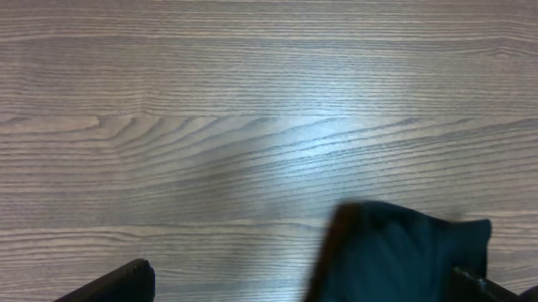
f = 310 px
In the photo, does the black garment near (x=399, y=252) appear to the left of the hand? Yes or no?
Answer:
no
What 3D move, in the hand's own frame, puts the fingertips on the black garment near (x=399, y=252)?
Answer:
11.5 centimetres to the right, 17.2 centimetres down, 20.7 centimetres forward
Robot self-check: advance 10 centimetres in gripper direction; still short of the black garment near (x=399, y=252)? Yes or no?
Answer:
yes
